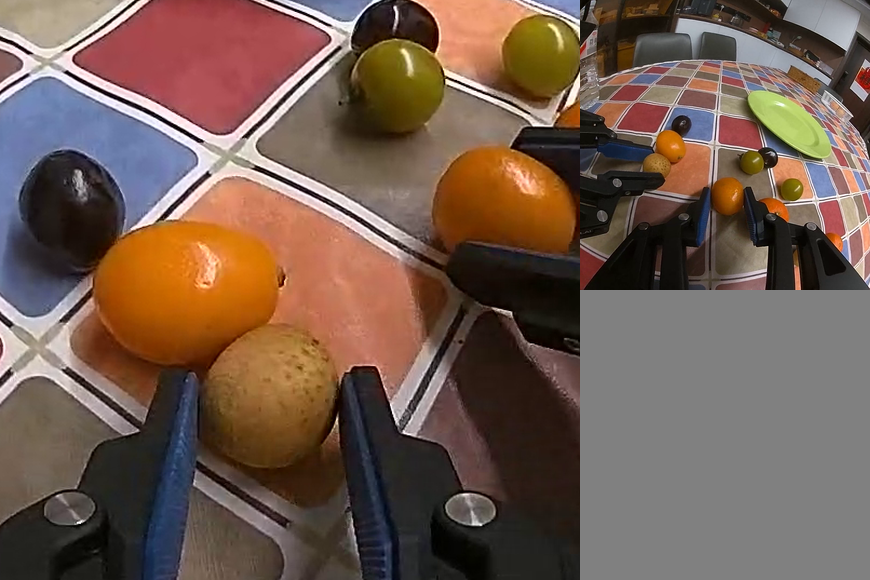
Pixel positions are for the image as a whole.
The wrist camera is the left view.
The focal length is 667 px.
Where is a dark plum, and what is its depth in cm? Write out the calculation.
Location: (71, 206)
Edges: (35, 244), (108, 171)
Span in the image = √((108 - 35)² + (244 - 171)²) = 103 px
Physical span ≈ 2.4 cm
Distance = focal length × physical span / span in the image = 667 × 2.4 / 103 = 15.5 cm
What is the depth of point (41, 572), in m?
0.07
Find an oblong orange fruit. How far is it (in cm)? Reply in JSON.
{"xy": [185, 288], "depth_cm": 12.7}
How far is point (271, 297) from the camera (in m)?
0.14
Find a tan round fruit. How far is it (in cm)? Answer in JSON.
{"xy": [269, 396], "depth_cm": 11.6}
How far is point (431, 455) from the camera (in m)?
0.10
